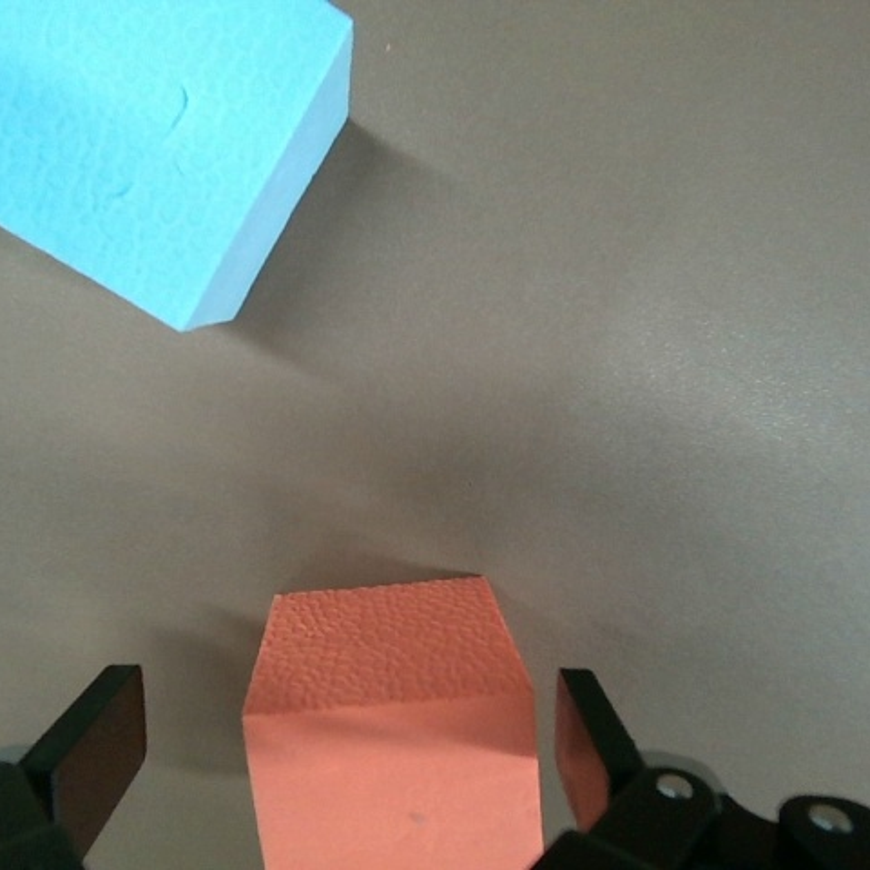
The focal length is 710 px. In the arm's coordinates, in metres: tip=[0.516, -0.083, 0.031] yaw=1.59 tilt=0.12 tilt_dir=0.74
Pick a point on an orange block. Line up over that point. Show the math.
Orange block: at (388, 725)
Going straight down, the gripper lands at: (349, 708)
Offset right in the image ≈ 0.007 m
Offset up in the image ≈ 0.009 m (measured in the arm's xy plane; from this camera angle, the point appears below the landing spot)
Image right, in the arm's axes = (cos(yaw), sin(yaw)) = (cos(1.59), sin(1.59)) = (-0.019, 1.000)
Image up, in the arm's axes = (-sin(yaw), cos(yaw)) = (-1.000, -0.019)
Move = offset right × image right + offset up × image up = 0.007 × (-0.019, 1.000) + 0.009 × (-1.000, -0.019) = (-0.009, 0.007) m
Goal = tip + move = (0.516, -0.083) + (-0.009, 0.007) = (0.507, -0.076) m
Distance to move = √((-0.009)² + 0.007²) = 0.011 m
Already lined up (within 0.02 m)? 0.011 < 0.02, so yes
